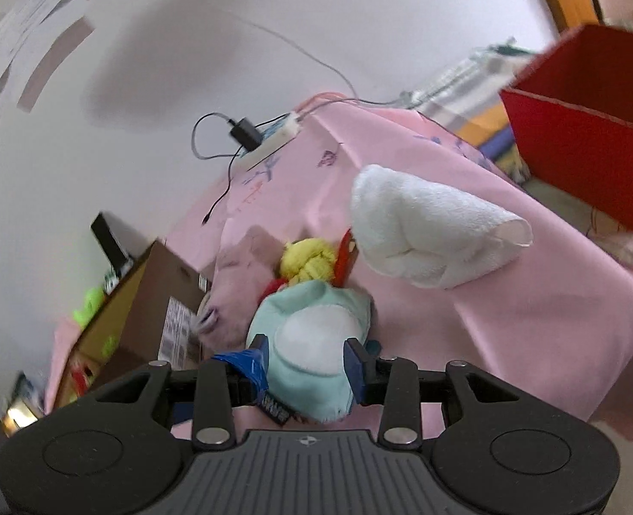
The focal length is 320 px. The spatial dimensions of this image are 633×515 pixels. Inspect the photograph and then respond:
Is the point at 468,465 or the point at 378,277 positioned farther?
the point at 378,277

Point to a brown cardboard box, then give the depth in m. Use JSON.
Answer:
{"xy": [155, 307], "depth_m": 0.317}

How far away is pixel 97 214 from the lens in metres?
0.75

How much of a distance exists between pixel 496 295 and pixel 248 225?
392 mm

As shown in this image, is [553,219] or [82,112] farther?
[82,112]

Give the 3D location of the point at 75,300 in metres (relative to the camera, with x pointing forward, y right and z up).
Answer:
(0.860, -0.825, -0.141)

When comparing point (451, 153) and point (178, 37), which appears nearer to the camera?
point (451, 153)

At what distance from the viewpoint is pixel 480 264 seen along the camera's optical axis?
18.8cm

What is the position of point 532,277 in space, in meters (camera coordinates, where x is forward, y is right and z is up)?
(0.169, 0.136, -0.012)

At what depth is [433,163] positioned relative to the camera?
0.30 meters

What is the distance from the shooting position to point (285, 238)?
0.39 metres

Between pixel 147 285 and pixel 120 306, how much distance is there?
17.6 cm

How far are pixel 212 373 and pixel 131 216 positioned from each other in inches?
34.07

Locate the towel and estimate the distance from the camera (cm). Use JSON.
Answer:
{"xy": [430, 230], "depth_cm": 18.8}

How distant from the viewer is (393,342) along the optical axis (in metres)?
0.21

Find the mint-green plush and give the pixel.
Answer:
[310,328]

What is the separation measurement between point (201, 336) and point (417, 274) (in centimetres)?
15.5

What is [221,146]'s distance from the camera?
752mm

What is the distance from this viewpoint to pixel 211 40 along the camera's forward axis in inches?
23.68

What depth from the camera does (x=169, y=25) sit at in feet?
1.80
